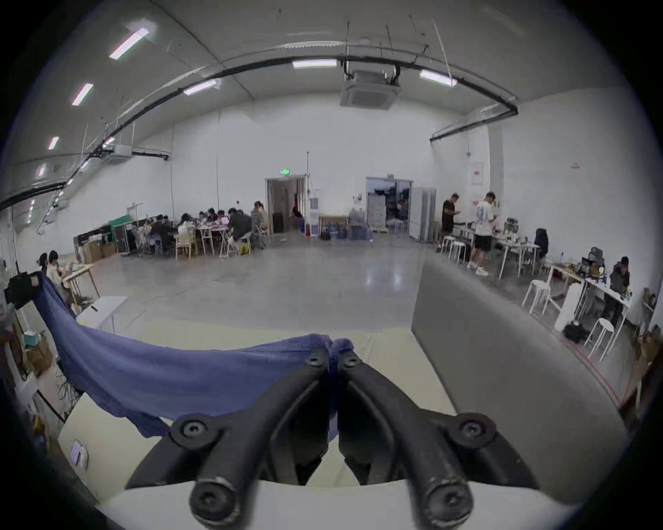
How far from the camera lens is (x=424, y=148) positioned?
576.5cm

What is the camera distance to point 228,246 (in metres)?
4.552

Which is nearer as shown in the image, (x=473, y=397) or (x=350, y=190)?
(x=473, y=397)

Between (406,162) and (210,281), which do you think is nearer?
(210,281)

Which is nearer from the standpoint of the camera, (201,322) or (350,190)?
(201,322)

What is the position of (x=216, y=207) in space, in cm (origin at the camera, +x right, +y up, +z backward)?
(-427.9, 213.0, -629.7)

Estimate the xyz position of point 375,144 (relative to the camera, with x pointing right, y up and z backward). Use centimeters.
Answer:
(150.3, 410.9, -578.0)

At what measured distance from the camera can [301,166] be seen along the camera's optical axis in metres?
5.998

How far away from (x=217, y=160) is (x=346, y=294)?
6.784m

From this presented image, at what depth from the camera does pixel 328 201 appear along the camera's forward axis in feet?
20.970

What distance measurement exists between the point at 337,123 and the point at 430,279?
670.1 centimetres

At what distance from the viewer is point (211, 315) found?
2.071 meters

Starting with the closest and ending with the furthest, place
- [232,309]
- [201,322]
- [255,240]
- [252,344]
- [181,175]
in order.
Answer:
[252,344], [201,322], [232,309], [255,240], [181,175]

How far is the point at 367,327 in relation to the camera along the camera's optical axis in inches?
77.74

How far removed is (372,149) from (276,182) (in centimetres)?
357.6

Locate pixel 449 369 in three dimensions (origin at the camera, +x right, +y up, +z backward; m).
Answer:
(0.518, -0.458, -0.682)

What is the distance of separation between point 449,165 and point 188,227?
876.4cm

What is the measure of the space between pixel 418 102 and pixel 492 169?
11.792ft

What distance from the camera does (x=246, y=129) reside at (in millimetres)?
5444

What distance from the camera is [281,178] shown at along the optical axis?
6.111 m

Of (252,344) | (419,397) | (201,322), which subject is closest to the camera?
(419,397)

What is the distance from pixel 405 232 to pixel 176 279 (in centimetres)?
748.9

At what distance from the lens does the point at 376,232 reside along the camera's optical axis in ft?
23.936
